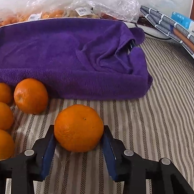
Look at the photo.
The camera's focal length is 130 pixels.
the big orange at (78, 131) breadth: 4 centimetres
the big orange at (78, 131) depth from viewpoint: 10 centimetres
